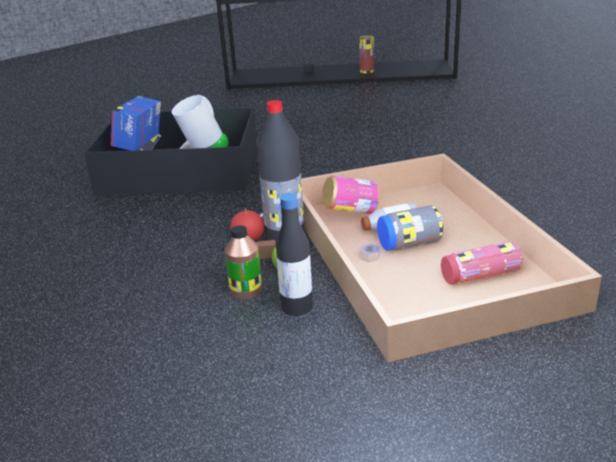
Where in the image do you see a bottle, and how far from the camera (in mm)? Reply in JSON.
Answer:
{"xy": [293, 260], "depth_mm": 1176}

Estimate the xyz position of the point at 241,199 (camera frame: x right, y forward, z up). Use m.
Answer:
(-0.167, 1.677, 0.080)

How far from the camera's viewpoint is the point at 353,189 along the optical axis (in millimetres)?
1438

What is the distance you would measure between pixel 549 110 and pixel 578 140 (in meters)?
0.26

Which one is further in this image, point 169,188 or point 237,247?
point 169,188

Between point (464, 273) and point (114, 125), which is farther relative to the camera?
point (114, 125)

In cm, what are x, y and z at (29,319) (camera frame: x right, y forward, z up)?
(-53.1, 127.3, -16.8)

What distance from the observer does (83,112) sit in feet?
7.71

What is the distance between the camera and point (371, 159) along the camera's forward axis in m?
1.85

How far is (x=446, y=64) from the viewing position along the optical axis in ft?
8.45

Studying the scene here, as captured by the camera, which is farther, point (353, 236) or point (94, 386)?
point (353, 236)

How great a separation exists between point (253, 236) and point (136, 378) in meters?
0.45

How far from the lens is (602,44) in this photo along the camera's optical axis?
276.0 cm

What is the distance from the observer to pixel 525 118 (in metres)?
2.06

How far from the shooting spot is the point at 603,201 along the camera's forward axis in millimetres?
1559

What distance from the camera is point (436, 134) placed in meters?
1.99

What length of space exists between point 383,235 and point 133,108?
2.561 feet

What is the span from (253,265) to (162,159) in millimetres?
554
